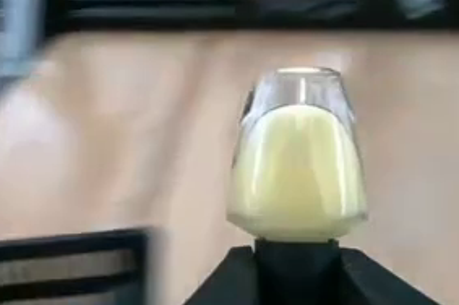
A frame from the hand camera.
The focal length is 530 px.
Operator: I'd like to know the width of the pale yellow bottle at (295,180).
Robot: 23 mm
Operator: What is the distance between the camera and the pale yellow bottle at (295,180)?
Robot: 94 mm
